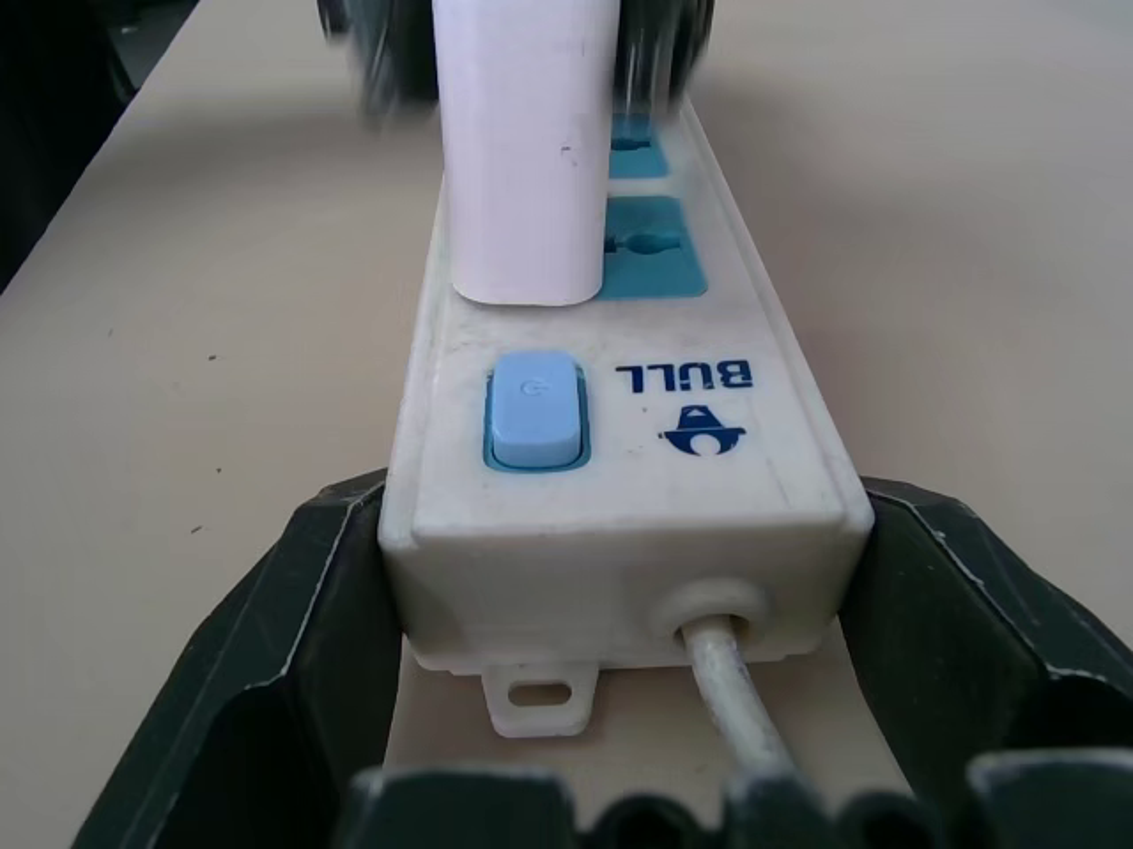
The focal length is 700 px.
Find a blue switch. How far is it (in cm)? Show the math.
Location: (533, 405)
Edges: (489, 410), (581, 410)
Apparent span = 581 - 489 = 92 px
Real span ≈ 1.1 cm
Depth = focal length × real span / apparent span = 700 × 1.1 / 92 = 8.4 cm
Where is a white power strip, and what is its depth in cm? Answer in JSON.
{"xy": [710, 496], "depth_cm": 7.8}
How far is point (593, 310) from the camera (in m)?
0.102
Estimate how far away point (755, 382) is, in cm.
9.2
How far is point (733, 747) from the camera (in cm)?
7.7
